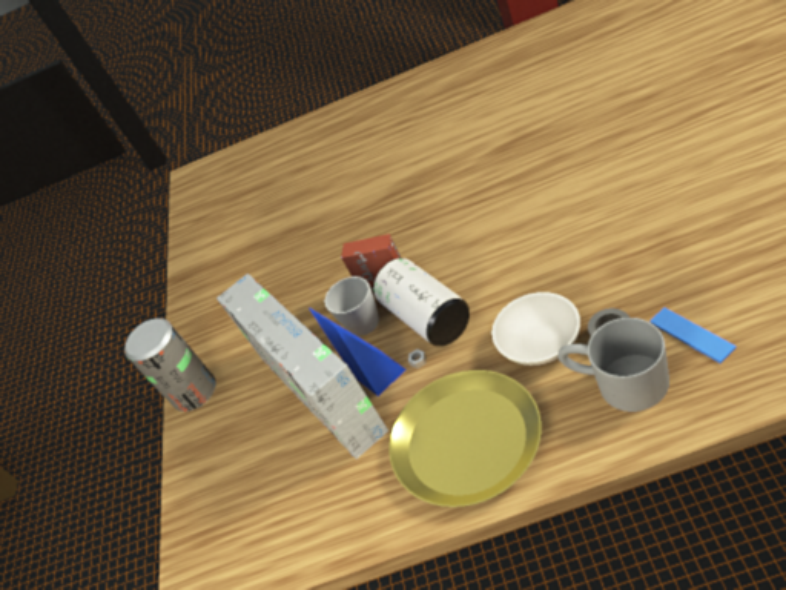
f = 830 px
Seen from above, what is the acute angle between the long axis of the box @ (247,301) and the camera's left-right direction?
52°.
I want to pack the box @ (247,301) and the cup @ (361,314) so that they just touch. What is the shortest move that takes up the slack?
2 inches.
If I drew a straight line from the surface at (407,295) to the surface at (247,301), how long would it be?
8 inches.
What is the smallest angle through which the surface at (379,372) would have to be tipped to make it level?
90°.
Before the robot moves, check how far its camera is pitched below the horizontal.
43°.
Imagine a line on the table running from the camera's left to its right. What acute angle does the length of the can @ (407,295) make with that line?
53°.
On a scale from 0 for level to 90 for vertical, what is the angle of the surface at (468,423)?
0°.
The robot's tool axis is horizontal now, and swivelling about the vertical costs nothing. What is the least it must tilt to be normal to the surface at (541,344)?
90°.
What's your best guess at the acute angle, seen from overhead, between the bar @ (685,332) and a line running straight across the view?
52°.
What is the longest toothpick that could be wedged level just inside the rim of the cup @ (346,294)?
2 inches.
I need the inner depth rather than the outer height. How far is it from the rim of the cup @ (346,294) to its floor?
2 inches.
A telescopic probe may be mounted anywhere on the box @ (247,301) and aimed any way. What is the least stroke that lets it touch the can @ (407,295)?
4 inches.
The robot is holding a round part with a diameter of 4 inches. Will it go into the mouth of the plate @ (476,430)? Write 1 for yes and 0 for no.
1
